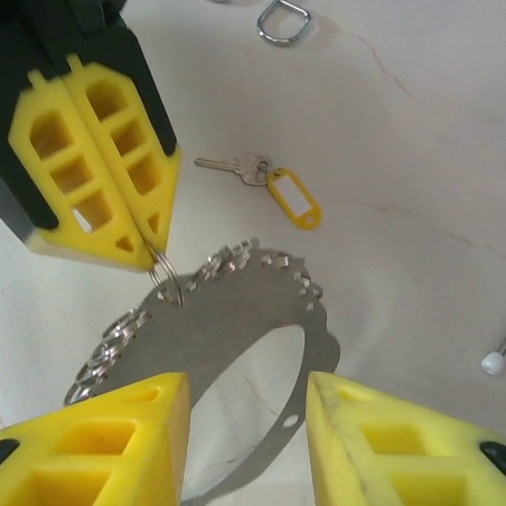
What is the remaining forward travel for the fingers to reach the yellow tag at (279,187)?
It's 217 mm.
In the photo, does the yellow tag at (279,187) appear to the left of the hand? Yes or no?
No.
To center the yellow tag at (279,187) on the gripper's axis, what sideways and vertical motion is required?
Go 21 mm right and 33 mm down.
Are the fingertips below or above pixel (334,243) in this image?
The fingertips appear below pixel (334,243) in the image.
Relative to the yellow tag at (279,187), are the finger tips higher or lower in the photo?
In the photo, the finger tips appear lower than the yellow tag at (279,187).
